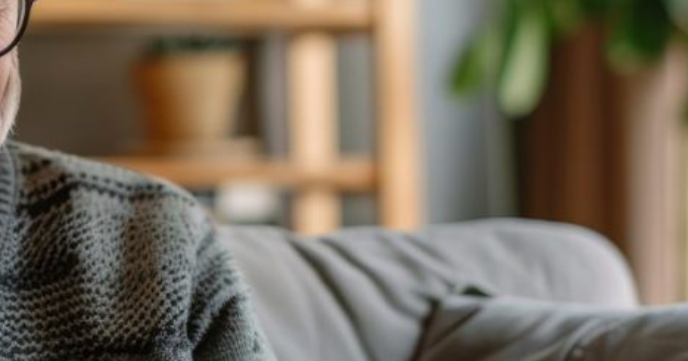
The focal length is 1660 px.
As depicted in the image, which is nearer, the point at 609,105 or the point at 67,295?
the point at 67,295

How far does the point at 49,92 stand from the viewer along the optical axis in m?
3.53

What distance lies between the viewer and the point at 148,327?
1.44 meters

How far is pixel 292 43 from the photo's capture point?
3.73 meters

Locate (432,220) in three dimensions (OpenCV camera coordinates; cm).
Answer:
(21, 9, 400)

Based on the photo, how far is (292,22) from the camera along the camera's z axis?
3.40 meters

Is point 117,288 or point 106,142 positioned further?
point 106,142

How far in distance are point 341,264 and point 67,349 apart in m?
0.48

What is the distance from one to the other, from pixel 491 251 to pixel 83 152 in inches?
70.8

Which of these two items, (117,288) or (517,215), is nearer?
(117,288)

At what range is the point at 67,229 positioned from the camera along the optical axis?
1487 millimetres

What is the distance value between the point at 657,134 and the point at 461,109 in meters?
0.66

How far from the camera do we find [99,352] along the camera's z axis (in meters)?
1.43

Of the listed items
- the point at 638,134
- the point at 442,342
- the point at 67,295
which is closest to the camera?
the point at 67,295

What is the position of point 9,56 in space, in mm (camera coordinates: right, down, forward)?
(-289, -107, 1422)

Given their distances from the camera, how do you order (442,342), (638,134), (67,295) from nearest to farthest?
1. (67,295)
2. (442,342)
3. (638,134)

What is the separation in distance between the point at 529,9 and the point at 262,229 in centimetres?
128

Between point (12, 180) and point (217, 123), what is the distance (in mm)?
1848

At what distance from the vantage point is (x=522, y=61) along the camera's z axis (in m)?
3.06

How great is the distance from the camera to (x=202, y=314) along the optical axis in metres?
1.48

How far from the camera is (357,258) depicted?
1.86 m

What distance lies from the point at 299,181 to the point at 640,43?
86 centimetres

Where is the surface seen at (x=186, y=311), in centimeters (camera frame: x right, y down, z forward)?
(-14, 12, 146)
